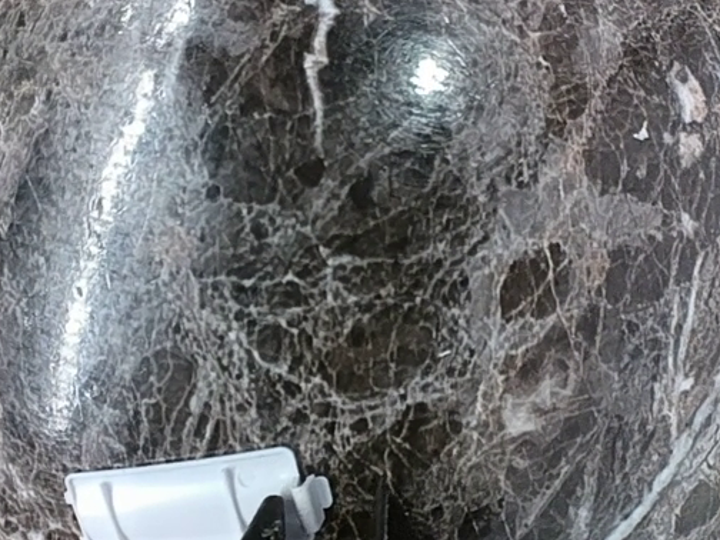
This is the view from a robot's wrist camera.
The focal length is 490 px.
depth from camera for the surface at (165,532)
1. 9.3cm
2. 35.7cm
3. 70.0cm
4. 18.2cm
1. 9.3cm
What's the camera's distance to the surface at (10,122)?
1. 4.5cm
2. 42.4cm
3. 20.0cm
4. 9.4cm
4. 9.4cm
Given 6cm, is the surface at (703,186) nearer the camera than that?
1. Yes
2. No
2. No
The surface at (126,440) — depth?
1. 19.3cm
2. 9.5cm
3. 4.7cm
2. 9.5cm
